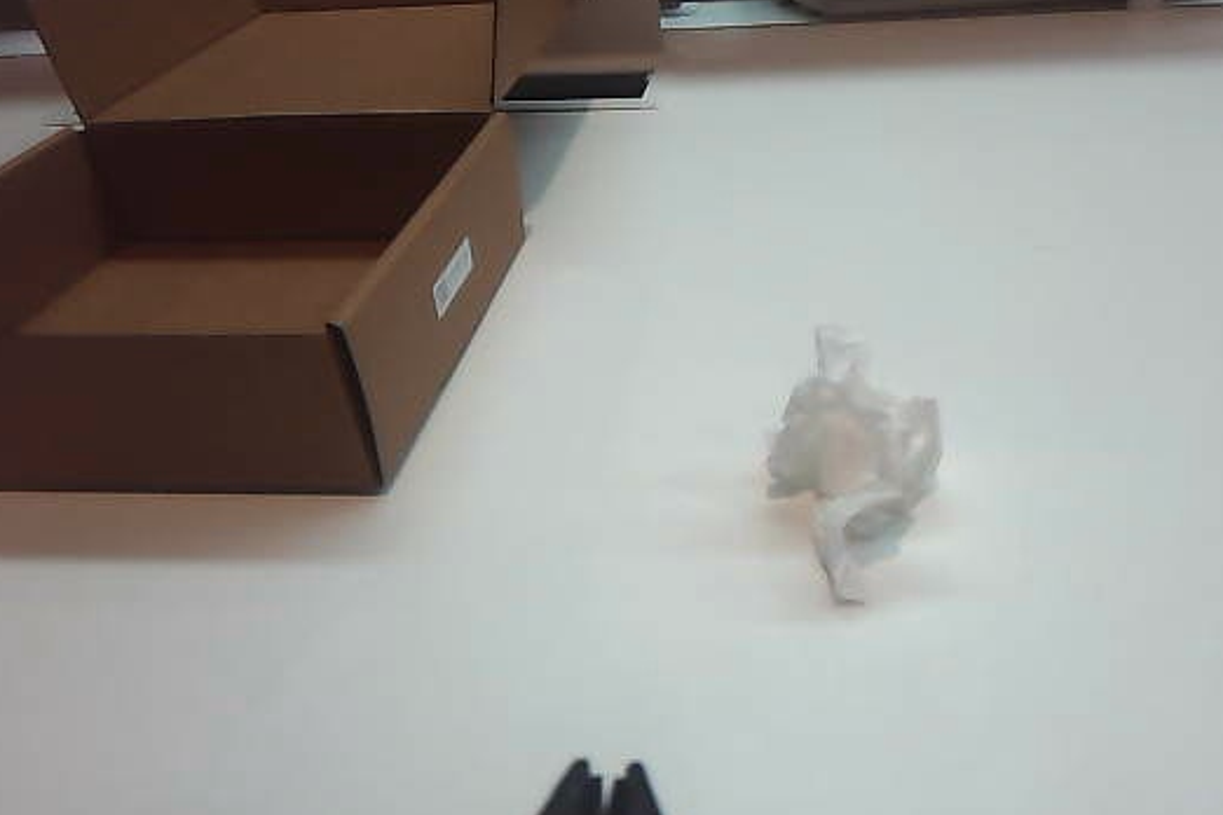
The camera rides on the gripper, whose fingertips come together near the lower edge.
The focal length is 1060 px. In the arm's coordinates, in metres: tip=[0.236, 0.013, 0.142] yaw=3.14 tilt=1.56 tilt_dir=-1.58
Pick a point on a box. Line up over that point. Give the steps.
Box: pixel (223, 289)
Where the gripper would land: below the image
Gap right in the image ≈ -0.213 m
Gap up in the image ≈ 0.349 m
Image right, in the arm's axes = (cos(yaw), sin(yaw)) = (cos(3.14), sin(3.14)) = (-1.000, 0.002)
Image up, in the arm's axes = (-sin(yaw), cos(yaw)) = (-0.002, -1.000)
Move = gap right × image right + gap up × image up = -0.213 × (-1.000, 0.002) + 0.349 × (-0.002, -1.000) = (0.212, -0.349) m
New position = tip + move = (0.236, 0.013) + (0.212, -0.349) = (0.448, -0.336) m
Length of the move = √(0.212² + (-0.349)²) = 0.408 m
Already lined up (within 0.02 m)? 0.408 ≥ 0.02, so no
